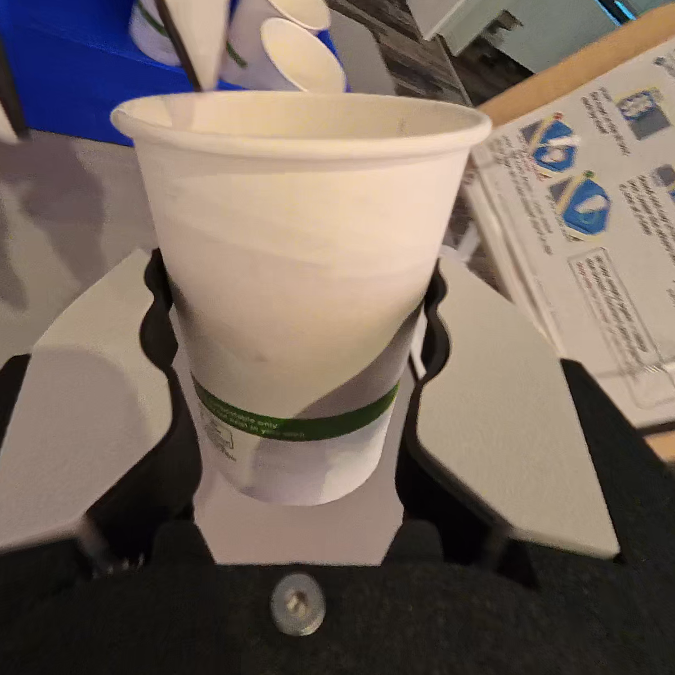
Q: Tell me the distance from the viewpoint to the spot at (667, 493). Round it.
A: About 0.07 meters.
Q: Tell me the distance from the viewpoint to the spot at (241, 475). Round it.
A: About 0.14 meters.
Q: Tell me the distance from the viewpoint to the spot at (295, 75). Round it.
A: About 0.38 meters.
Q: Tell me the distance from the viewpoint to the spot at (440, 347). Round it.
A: About 0.10 meters.
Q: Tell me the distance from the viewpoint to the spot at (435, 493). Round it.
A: About 0.07 meters.
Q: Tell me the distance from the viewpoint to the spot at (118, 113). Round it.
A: About 0.08 meters.
